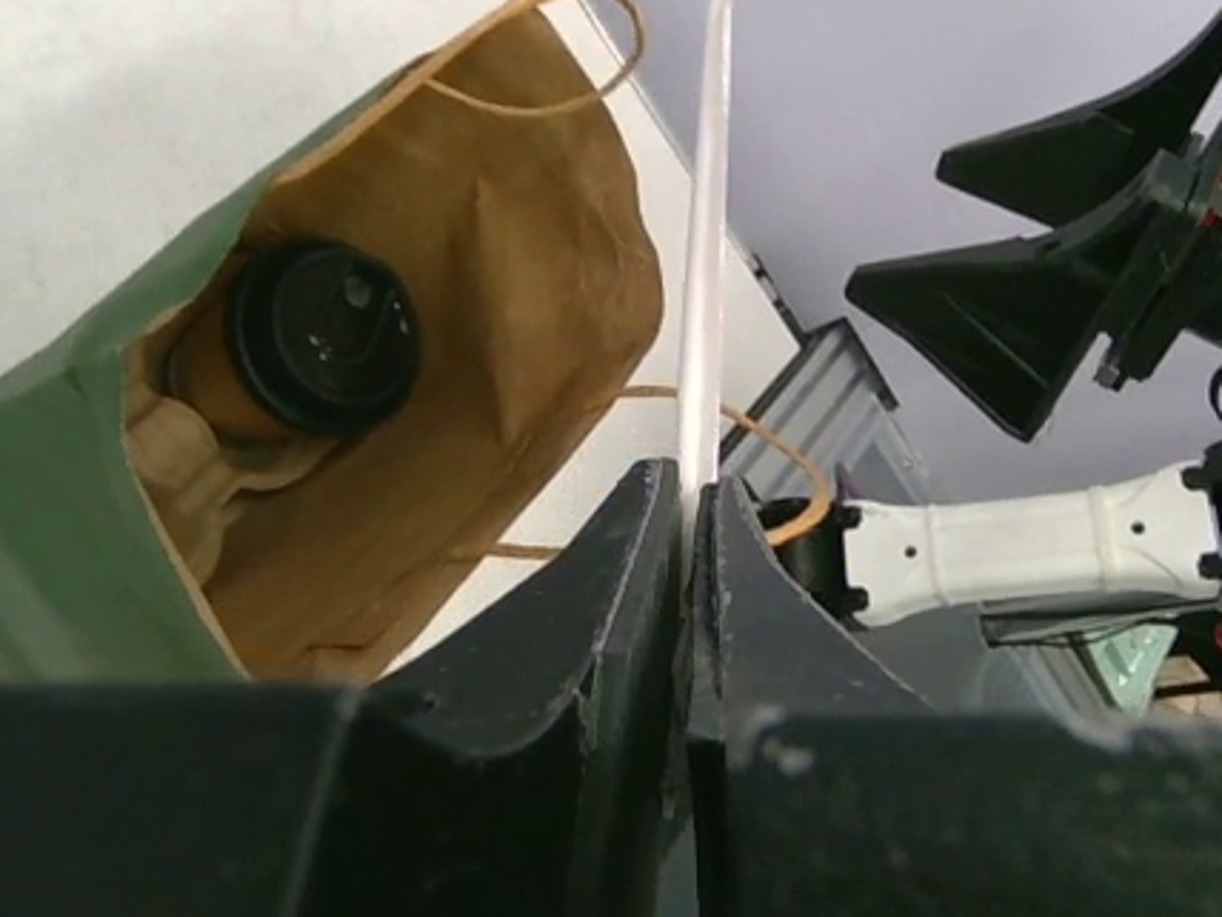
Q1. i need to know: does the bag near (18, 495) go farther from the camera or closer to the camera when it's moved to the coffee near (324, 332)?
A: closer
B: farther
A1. B

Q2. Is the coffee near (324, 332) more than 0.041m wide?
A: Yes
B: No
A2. A

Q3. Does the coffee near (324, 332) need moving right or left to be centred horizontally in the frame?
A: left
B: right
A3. B

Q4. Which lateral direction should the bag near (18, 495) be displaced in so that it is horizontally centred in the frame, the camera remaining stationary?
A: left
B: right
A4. B

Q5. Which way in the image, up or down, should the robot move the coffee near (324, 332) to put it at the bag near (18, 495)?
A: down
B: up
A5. A

